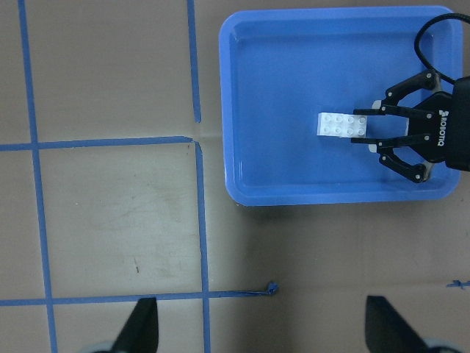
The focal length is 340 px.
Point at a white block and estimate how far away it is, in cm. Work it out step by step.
Location: (333, 124)
Edge pixels: (318, 123), (366, 127)
Size in the image = √((366 − 318)² + (127 − 123)²) = 48 px
Physical size ≈ 6.8 cm
Distance = focal length × physical size / size in the image = 340 × 6.8 / 48 = 48.2 cm
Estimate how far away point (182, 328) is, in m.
0.53
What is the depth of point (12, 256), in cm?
51.3
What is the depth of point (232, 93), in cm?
46.9
